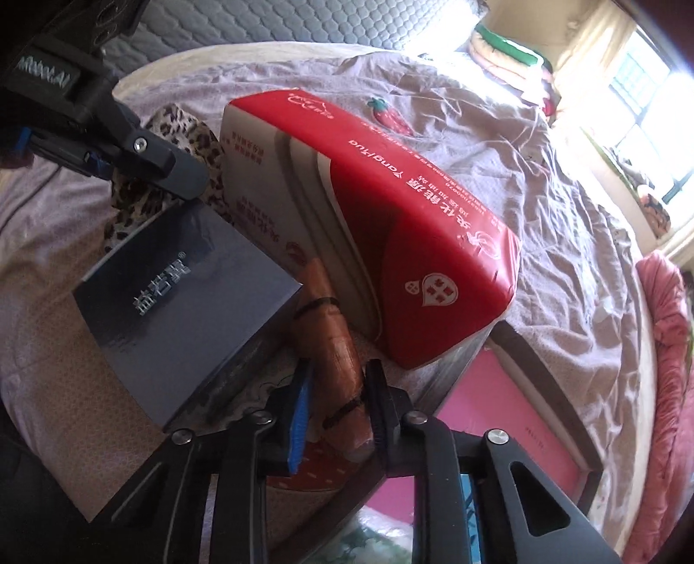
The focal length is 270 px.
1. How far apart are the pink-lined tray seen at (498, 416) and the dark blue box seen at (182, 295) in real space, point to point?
190 mm
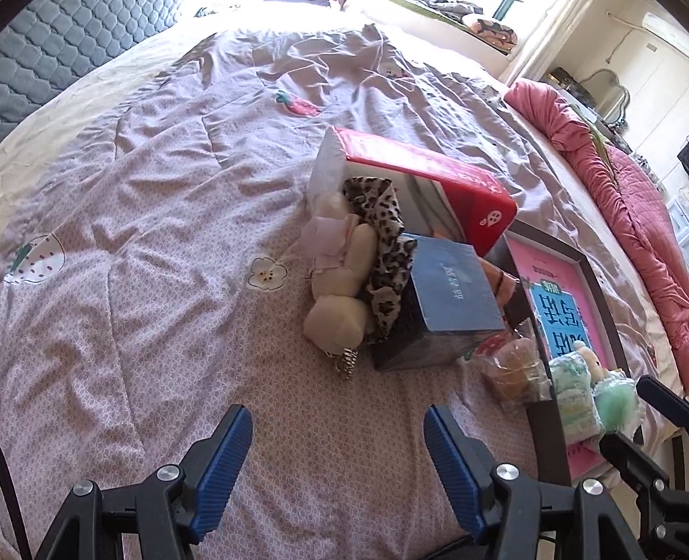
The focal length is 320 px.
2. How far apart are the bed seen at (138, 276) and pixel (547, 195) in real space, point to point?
582 mm
